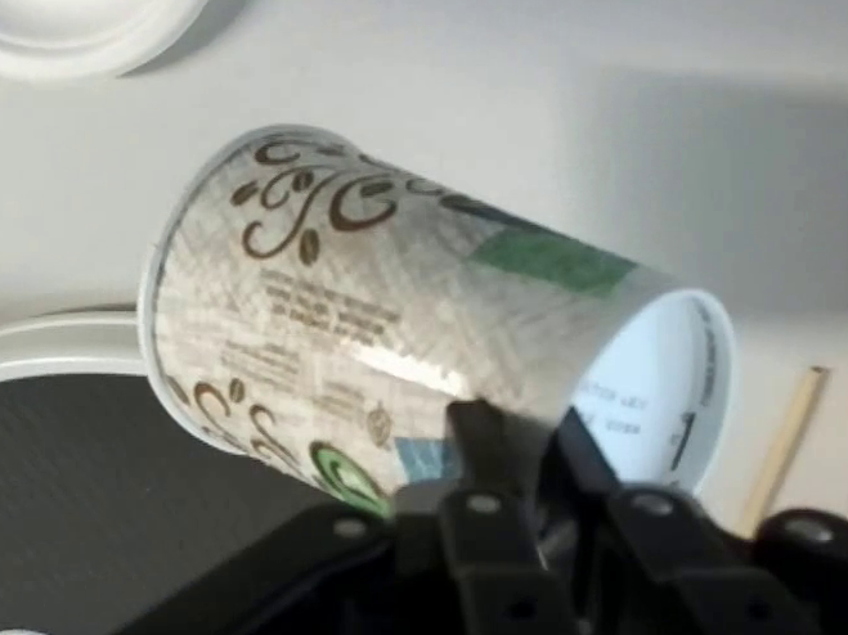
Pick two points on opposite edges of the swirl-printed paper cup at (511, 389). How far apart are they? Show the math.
Actual size ≈ 12.8 cm
Opposite edges: (158, 241), (704, 471)
Size in pixels = sqrt((704 - 158)^2 + (471 - 241)^2) = 592 px
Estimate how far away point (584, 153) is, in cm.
30.3
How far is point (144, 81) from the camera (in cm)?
32.7
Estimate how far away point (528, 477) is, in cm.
15.8
